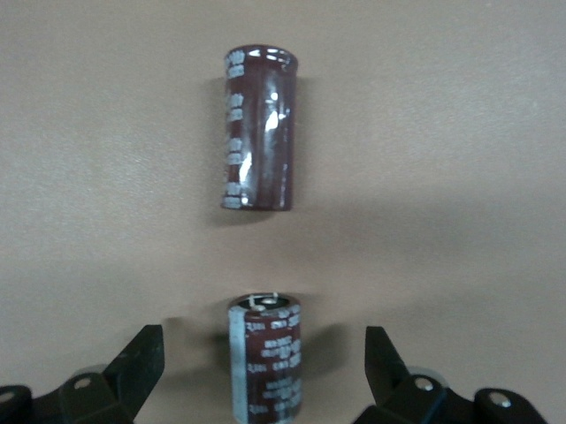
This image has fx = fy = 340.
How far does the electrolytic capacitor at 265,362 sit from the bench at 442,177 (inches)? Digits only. 4.5
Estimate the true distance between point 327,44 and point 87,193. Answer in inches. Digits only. 5.0
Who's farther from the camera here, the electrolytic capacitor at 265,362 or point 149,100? point 149,100
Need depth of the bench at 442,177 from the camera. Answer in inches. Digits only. 6.4
